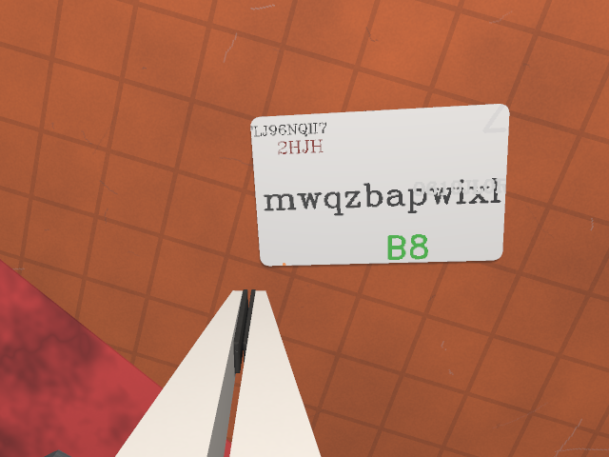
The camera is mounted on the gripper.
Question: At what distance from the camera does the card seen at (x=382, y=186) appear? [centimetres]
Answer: Measured from the camera, the card seen at (x=382, y=186) is 19.1 cm away.

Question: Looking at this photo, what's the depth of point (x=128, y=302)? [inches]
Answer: From where the picture was taken, point (x=128, y=302) is about 8.2 in away.

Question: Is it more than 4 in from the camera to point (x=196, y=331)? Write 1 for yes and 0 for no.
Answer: 1

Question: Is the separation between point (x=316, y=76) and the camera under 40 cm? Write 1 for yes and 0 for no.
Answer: 1

